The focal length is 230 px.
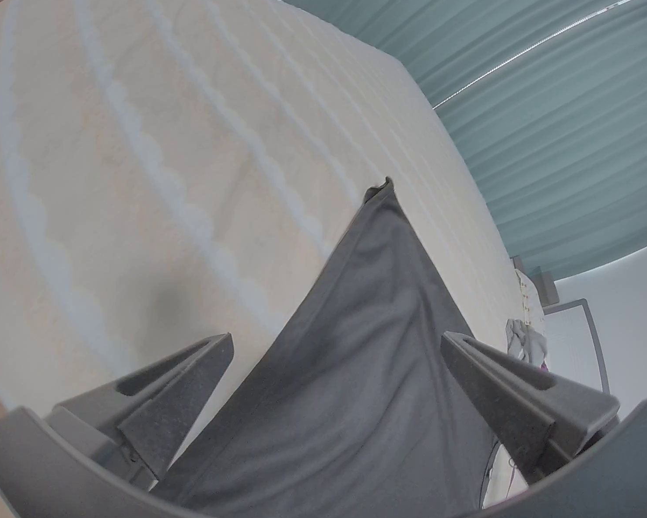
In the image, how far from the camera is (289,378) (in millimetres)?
139

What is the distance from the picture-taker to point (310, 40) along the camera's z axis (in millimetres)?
289

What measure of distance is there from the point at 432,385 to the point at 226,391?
225 millimetres

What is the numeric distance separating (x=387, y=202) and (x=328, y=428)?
0.747ft

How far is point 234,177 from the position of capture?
149mm

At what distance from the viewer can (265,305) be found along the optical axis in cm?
14.5

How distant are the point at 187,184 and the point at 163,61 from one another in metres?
0.122

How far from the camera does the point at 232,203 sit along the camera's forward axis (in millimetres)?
145

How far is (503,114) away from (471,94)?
23.9 centimetres

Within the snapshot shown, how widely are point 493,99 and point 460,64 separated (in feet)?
0.970

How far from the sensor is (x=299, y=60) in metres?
0.243

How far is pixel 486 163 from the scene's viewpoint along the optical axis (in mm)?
1200

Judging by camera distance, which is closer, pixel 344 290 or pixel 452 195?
pixel 344 290

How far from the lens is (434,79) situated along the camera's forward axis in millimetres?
1054

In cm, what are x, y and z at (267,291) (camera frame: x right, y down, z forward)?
(-3.7, 2.2, 14.8)

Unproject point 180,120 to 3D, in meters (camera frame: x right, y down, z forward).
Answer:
(-0.104, -0.095, 0.128)

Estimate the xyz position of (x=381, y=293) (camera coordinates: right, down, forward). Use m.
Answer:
(0.055, 0.034, 0.216)

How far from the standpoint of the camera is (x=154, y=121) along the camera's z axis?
0.115 m

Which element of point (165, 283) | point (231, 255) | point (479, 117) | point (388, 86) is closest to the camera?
point (165, 283)

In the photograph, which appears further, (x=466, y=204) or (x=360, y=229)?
(x=466, y=204)

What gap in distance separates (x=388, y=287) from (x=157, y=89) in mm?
265

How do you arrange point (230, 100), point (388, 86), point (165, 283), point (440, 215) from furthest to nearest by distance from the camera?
point (388, 86)
point (440, 215)
point (230, 100)
point (165, 283)
